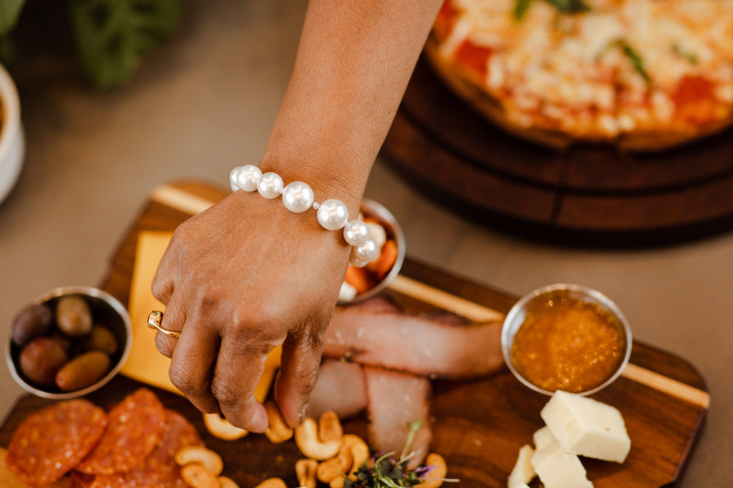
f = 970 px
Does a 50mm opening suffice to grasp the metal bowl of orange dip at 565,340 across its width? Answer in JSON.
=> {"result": false}
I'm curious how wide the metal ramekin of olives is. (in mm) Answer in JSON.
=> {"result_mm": 66}
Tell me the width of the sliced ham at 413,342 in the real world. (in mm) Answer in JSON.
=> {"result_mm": 29}
